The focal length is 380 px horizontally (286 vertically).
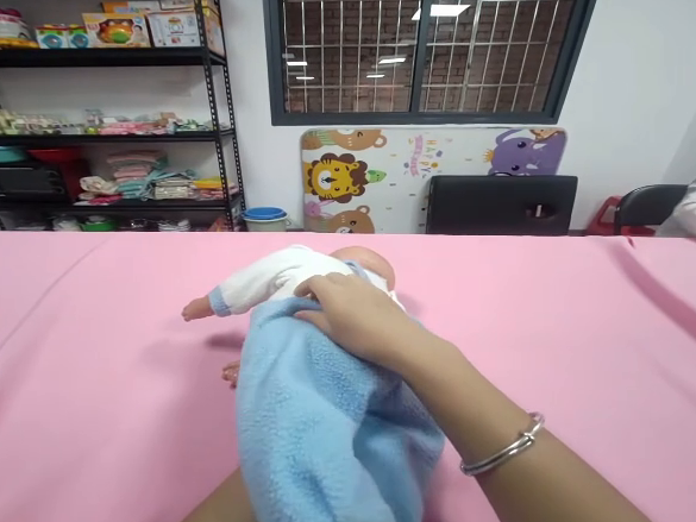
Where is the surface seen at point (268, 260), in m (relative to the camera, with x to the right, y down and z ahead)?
(-0.087, -0.001, 0.405)

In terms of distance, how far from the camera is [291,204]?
232.5 centimetres

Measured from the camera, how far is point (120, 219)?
7.646 ft

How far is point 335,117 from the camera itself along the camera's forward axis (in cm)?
214.9

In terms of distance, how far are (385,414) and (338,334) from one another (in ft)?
0.26

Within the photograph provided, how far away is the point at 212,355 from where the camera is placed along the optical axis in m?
0.44

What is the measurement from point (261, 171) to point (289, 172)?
19.7 centimetres

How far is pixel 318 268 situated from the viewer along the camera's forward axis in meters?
0.39

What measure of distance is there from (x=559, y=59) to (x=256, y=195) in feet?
6.67

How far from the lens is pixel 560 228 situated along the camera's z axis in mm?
2684

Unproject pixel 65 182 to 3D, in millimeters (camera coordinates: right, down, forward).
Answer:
(-1709, -629, 2144)

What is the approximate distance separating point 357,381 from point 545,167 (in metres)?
2.77

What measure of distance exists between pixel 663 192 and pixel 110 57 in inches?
99.65

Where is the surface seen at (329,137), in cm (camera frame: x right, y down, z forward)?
(-10.6, -92.8, 209.6)

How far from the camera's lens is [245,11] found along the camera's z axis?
5.914 feet

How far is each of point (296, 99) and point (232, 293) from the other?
10.075ft

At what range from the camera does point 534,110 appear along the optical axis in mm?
2424

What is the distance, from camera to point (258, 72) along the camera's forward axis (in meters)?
1.94
